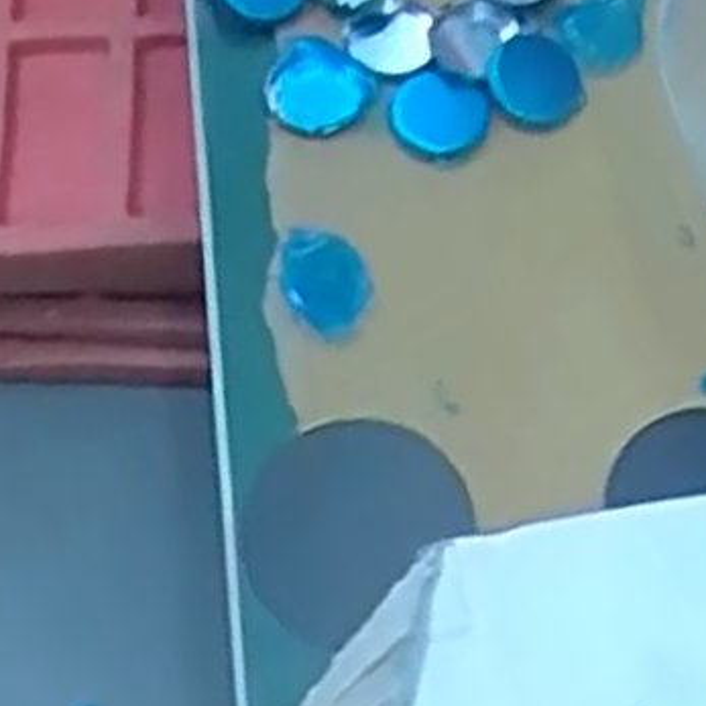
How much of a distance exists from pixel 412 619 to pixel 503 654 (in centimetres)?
1.5

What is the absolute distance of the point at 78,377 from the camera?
40.70 inches

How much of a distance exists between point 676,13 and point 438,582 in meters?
0.122

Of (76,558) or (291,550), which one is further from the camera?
(76,558)

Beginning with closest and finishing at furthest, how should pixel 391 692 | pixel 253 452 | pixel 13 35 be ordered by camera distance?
pixel 391 692
pixel 253 452
pixel 13 35

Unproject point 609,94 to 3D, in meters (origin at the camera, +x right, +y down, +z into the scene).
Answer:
(0.049, -0.049, 0.287)

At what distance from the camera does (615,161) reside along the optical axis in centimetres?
28.2

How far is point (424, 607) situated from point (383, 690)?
0.014 meters

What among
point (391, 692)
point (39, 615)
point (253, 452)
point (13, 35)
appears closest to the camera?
point (391, 692)

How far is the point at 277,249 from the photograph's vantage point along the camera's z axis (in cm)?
27.5

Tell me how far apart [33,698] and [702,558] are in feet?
2.813

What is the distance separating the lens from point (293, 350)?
265 mm

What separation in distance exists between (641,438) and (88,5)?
0.771 m

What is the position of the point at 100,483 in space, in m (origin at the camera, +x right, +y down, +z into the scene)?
(-0.167, 0.085, 1.033)

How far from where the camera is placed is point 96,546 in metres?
1.032

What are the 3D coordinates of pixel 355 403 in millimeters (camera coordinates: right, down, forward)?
(0, 9, 264)

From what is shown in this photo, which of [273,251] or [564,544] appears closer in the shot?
[564,544]

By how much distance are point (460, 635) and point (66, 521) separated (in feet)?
2.745

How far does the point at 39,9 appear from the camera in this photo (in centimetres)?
95.8

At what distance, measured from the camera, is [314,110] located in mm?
285

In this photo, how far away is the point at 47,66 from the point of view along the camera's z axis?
962 mm

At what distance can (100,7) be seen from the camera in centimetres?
96.3

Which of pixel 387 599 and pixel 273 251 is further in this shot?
pixel 273 251
